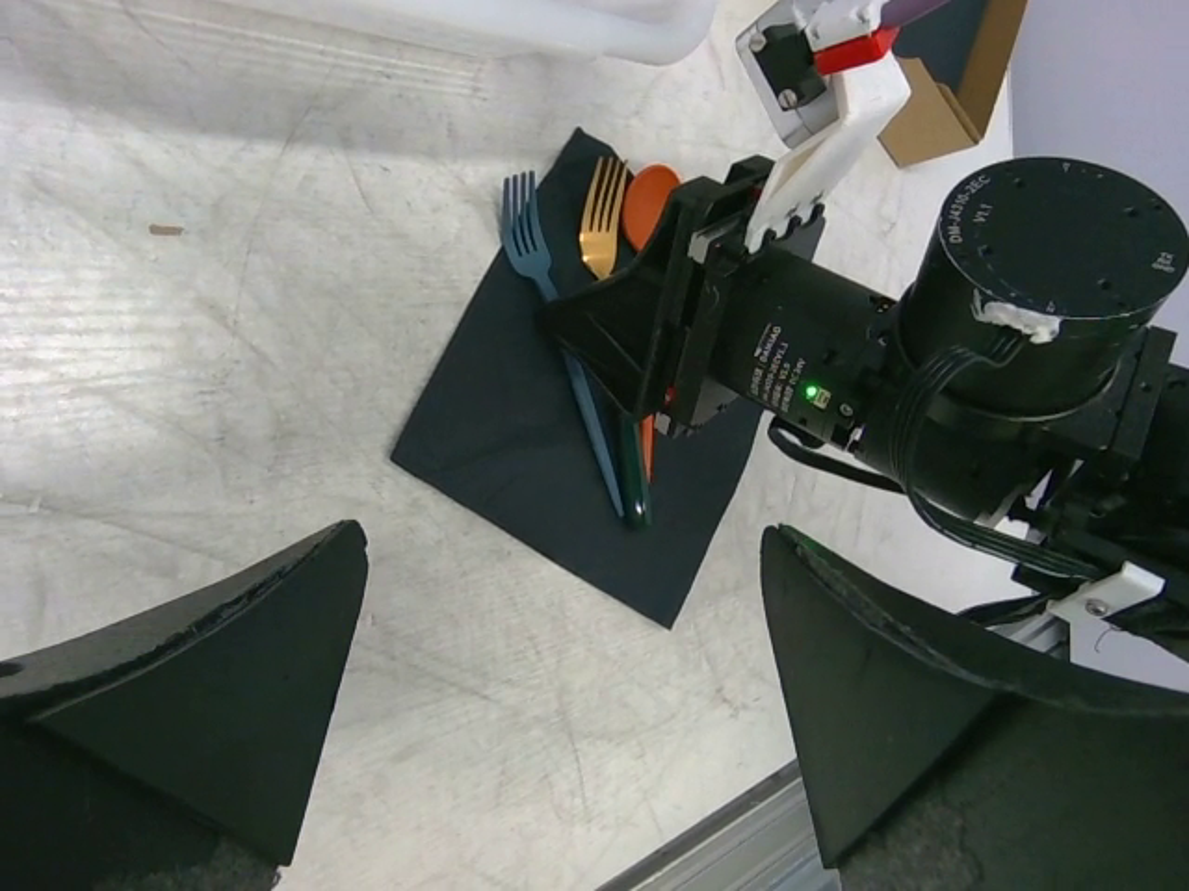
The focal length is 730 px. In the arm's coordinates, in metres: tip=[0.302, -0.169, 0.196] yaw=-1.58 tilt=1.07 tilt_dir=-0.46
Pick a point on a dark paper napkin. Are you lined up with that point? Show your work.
Dark paper napkin: at (493, 437)
Going straight down, the gripper lands at: (301, 501)
Gap right in the picture ≈ 0.088 m
Gap up in the picture ≈ 0.029 m
Picture right, in the arm's axes = (cos(yaw), sin(yaw)) = (cos(-1.58), sin(-1.58)) = (-0.009, -1.000)
Picture up, in the arm's axes = (-sin(yaw), cos(yaw)) = (1.000, -0.009)
Move = gap right × picture right + gap up × picture up = 0.088 × (-0.009, -1.000) + 0.029 × (1.000, -0.009) = (0.028, -0.088) m
Target = tip + move = (0.302, -0.169) + (0.028, -0.088) = (0.330, -0.257) m
Distance to move = √(0.028² + (-0.088)²) = 0.092 m
Lined up (within 0.02 m)? 0.092 ≥ 0.02, so no
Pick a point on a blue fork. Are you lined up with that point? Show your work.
Blue fork: at (522, 236)
Going straight down, the gripper lands at: (301, 501)
Gap right in the picture ≈ 0.100 m
Gap up in the picture ≈ 0.125 m
Picture right, in the arm's axes = (cos(yaw), sin(yaw)) = (cos(-1.58), sin(-1.58)) = (-0.009, -1.000)
Picture up, in the arm's axes = (-sin(yaw), cos(yaw)) = (1.000, -0.009)
Move = gap right × picture right + gap up × picture up = 0.100 × (-0.009, -1.000) + 0.125 × (1.000, -0.009) = (0.124, -0.101) m
Target = tip + move = (0.302, -0.169) + (0.124, -0.101) = (0.426, -0.270) m
Distance to move = √(0.124² + (-0.101)²) = 0.160 m
Lined up (within 0.02 m)? 0.160 ≥ 0.02, so no
